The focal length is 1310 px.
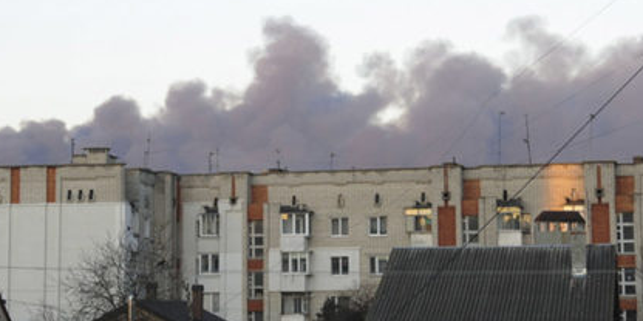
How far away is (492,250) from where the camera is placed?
47.0 metres

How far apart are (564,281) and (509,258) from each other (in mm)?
2734

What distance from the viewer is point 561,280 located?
44.2 metres

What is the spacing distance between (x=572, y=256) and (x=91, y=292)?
40292mm

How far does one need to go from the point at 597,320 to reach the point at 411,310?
6.25 metres

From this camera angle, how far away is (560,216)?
67.2m

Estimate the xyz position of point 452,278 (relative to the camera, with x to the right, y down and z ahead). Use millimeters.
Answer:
(4548, 4116, 45816)

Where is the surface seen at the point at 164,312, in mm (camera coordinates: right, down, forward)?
(-6817, 6614, 57119)

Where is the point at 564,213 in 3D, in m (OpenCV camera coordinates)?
(12.51, 2.74, 67.59)

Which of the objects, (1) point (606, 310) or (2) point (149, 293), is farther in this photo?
(2) point (149, 293)

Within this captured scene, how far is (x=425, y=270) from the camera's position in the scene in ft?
152

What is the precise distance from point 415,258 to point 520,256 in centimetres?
375

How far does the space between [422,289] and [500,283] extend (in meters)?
2.66

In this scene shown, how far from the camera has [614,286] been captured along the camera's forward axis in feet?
143

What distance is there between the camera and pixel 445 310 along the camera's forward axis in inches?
1736

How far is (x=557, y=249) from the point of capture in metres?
45.9

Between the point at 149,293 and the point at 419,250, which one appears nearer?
the point at 419,250

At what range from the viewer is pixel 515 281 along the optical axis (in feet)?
147

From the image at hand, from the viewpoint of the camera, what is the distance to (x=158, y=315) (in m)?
56.1

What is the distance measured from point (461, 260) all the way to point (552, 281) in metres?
3.80
